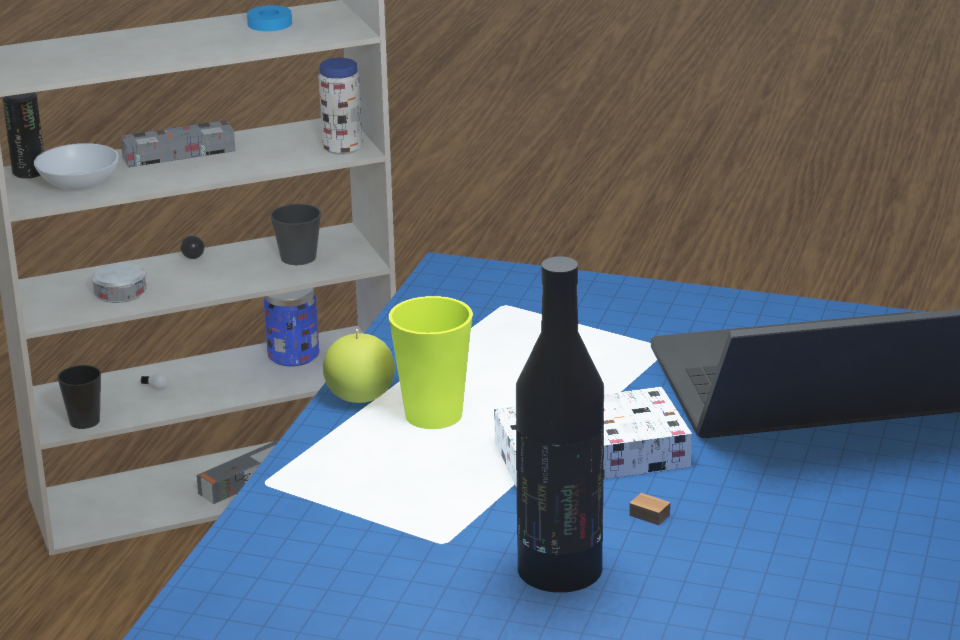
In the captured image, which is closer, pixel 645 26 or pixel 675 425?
pixel 675 425

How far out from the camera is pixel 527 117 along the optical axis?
16.758 feet

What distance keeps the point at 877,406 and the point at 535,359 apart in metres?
0.467

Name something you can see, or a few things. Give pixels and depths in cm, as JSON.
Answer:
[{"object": "cup", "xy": [432, 358], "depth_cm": 201.6}, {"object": "laptop", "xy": [814, 372], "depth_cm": 195.7}]

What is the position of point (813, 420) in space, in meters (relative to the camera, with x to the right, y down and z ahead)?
(0.331, 0.100, 2.044)

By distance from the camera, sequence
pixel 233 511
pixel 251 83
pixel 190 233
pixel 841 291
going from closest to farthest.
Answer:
pixel 233 511, pixel 841 291, pixel 190 233, pixel 251 83

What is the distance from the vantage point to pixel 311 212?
3.437 meters

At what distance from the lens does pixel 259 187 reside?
4.747 metres

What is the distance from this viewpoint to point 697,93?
523.4 centimetres

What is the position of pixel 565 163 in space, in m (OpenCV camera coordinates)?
(0.201, -0.368, 4.841)

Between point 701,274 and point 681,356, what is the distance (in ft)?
7.050

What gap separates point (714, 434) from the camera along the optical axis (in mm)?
2036

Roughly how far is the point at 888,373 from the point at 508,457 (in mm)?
375

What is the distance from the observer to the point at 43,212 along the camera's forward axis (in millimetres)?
3138

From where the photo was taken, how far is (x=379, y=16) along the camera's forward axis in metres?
3.200

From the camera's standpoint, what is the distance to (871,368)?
196.7cm

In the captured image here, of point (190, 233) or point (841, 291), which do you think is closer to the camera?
point (841, 291)

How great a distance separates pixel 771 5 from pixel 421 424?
400.9 centimetres
